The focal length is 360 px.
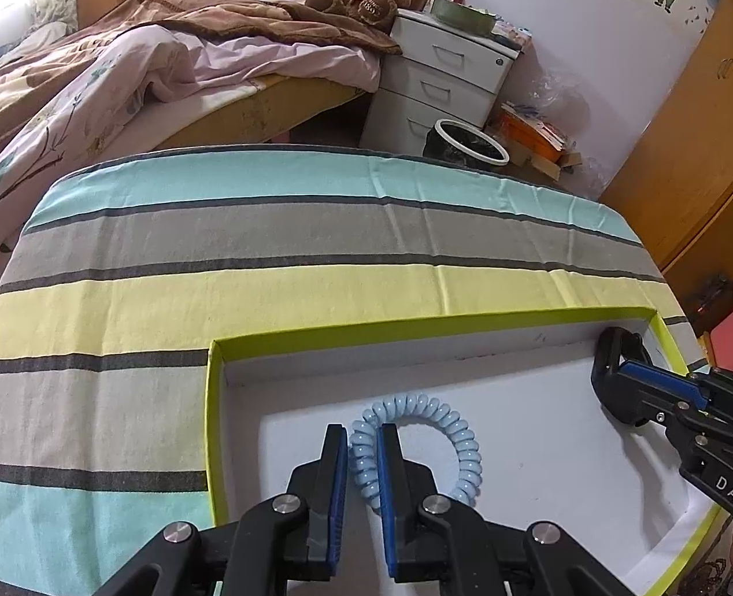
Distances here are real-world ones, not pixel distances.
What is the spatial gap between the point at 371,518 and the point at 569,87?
162.3 cm

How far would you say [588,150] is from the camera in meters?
1.254

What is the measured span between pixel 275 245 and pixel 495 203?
176 millimetres

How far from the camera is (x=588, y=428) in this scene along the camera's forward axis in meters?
0.156

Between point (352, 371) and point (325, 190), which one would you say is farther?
point (325, 190)

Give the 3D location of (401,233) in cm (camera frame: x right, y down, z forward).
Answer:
(2.1, -3.9, 21.1)

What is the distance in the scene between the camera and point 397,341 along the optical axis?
137 millimetres

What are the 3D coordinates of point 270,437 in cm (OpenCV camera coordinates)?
(-3.6, 5.1, 12.1)

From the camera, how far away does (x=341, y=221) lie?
0.205 metres

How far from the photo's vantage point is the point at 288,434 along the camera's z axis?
0.124 metres

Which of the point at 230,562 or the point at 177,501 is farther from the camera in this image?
the point at 177,501

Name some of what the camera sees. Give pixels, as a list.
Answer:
- pale blue spiral hair tie (451, 430)

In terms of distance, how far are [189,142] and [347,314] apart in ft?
1.925

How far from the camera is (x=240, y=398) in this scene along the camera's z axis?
12.5cm

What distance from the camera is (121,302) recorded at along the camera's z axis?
14.1 cm

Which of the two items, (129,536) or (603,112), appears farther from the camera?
(603,112)

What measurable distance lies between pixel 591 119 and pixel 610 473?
5.167 feet

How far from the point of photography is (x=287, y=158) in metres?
0.231
